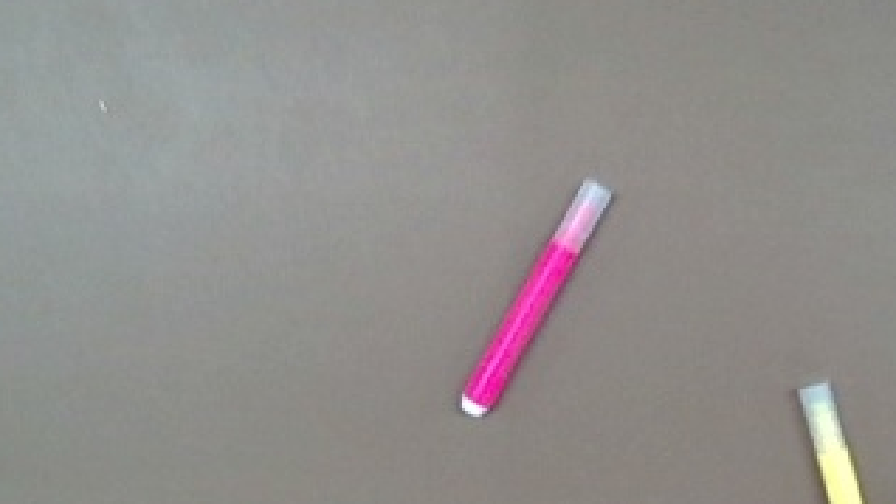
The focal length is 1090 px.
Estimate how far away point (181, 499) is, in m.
0.58
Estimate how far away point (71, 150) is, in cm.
56.5
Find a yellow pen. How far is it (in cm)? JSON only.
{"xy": [821, 406], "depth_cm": 55.1}
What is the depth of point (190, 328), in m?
0.57
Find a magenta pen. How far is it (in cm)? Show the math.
Position in the image: (559, 260)
Edges: (468, 415), (600, 185)
Size in the image = √((600 - 468)² + (415 - 185)²) = 265 px
Real size ≈ 13.4 cm
Distance from the camera = focal length · real size / size in the image = 1090 · 13.4 / 265 = 55.1 cm
